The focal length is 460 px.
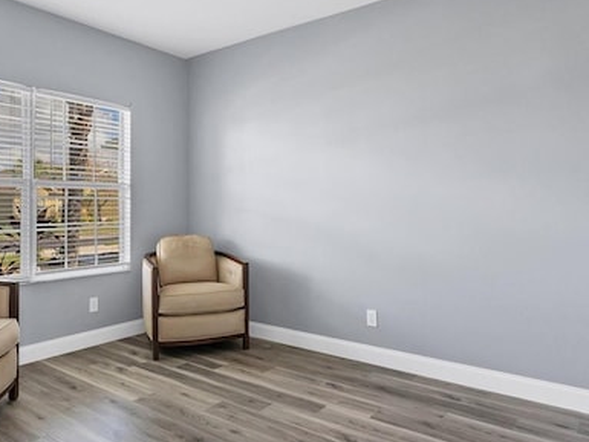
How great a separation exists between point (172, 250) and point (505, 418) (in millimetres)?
2629

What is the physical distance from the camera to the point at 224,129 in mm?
4312

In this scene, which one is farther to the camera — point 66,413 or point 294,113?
point 294,113

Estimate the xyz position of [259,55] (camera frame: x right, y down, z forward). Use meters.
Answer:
(-0.32, -1.47, 4.05)

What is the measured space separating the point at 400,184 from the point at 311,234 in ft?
2.73

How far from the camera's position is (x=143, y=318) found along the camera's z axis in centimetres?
411

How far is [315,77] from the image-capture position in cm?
374

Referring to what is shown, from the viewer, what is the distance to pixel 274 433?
7.86ft

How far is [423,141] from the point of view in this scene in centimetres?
328

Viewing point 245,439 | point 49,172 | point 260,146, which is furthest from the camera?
point 260,146

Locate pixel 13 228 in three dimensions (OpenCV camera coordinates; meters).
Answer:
(-2.07, 0.06, 3.20)

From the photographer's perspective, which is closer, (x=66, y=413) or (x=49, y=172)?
(x=66, y=413)

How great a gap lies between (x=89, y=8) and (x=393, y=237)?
111 inches

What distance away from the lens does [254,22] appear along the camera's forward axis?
3.72 metres

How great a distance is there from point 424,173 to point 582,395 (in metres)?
1.55

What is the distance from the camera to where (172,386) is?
9.70ft

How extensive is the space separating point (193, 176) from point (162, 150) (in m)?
0.41

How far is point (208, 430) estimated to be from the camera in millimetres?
2390

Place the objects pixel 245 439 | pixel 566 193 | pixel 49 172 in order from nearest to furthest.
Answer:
1. pixel 245 439
2. pixel 566 193
3. pixel 49 172

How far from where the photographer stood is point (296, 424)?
2.51 m

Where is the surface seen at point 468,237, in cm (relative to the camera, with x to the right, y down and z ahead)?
(111, 10, 313)

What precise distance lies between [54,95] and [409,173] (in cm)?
273

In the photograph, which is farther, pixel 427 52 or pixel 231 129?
pixel 231 129
